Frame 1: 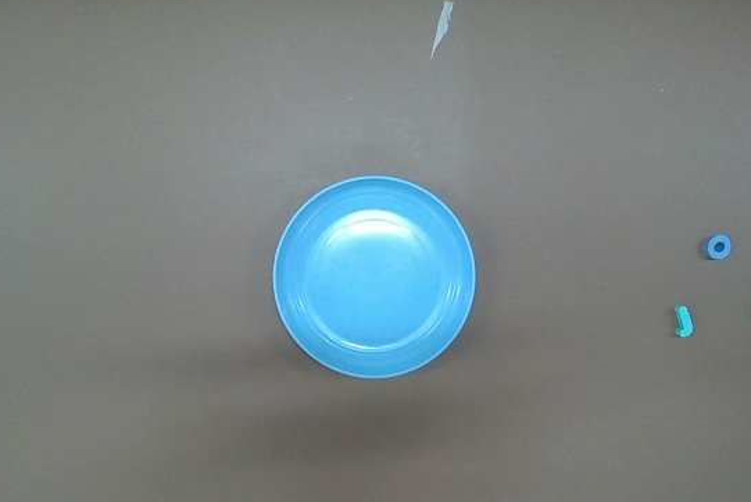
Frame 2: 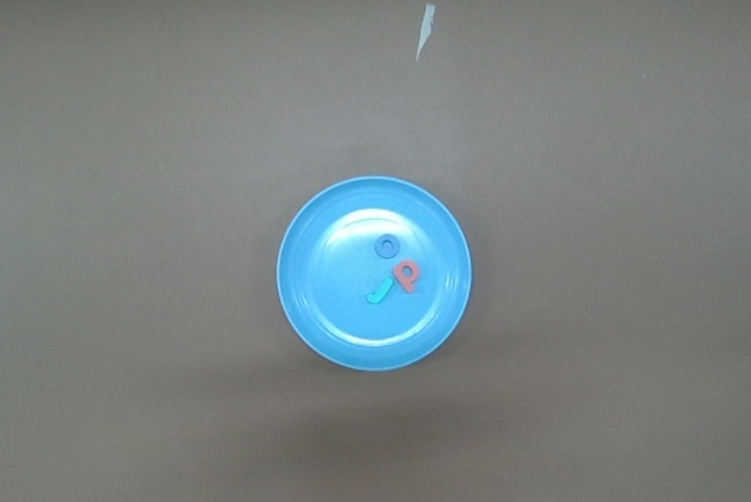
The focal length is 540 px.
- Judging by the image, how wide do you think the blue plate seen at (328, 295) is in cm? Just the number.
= 20.0
